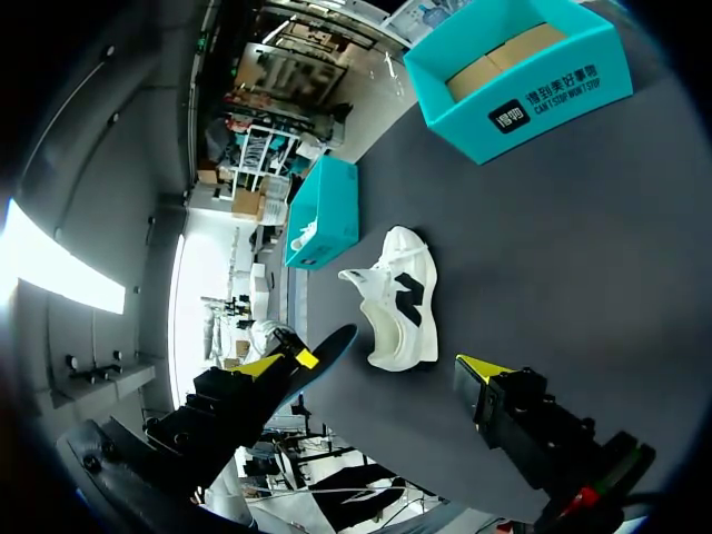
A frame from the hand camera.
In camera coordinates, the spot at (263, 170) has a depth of 362.4 centimetres.
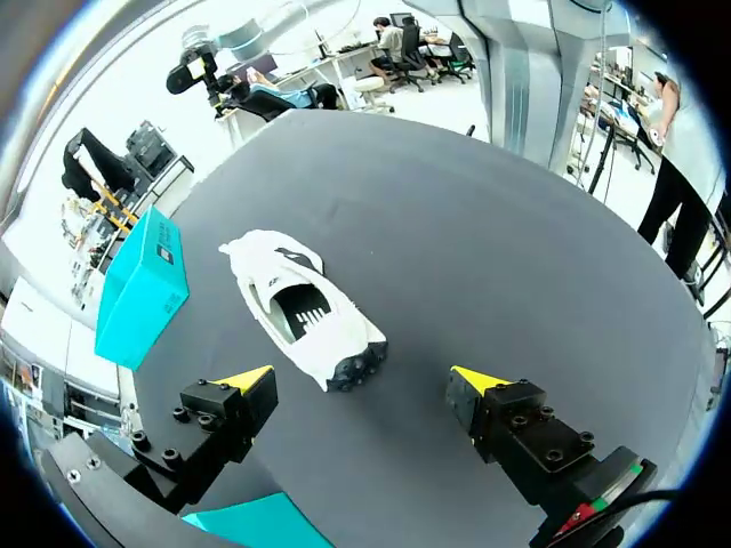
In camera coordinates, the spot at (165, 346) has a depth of 37.8 centimetres.
